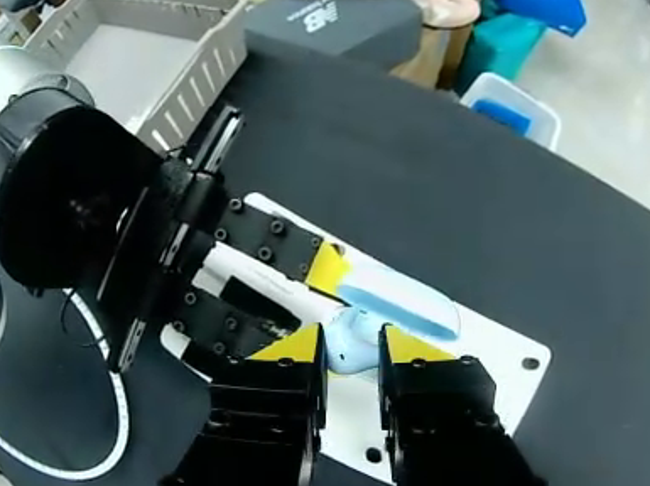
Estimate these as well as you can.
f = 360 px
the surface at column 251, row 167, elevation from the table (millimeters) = 0
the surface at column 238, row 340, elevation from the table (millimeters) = 148
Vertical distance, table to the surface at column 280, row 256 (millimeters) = 153
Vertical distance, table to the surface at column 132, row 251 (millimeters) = 162
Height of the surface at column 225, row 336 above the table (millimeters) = 148
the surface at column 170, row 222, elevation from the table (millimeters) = 162
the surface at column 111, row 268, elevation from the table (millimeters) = 162
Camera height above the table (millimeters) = 290
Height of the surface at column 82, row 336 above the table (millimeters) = 0
